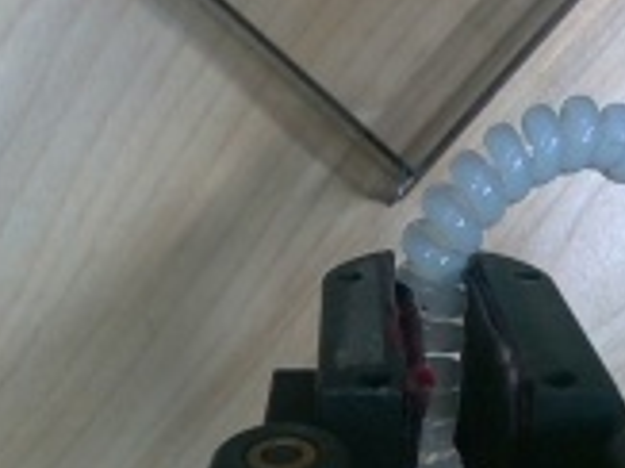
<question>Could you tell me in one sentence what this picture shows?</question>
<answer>A dark gripper holds a pale, translucent coiled band above a light wooden surface, with the corner of a clear, dark-edged object near the top.</answer>
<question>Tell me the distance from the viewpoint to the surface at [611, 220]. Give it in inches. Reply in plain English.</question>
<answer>6.5 in or so.</answer>
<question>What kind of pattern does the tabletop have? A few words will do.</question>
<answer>Streaky wood grain</answer>
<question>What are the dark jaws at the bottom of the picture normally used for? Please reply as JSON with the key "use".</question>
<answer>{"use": "gripping and holding objects"}</answer>
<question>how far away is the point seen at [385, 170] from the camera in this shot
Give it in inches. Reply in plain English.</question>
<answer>It's 6.5 in away.</answer>
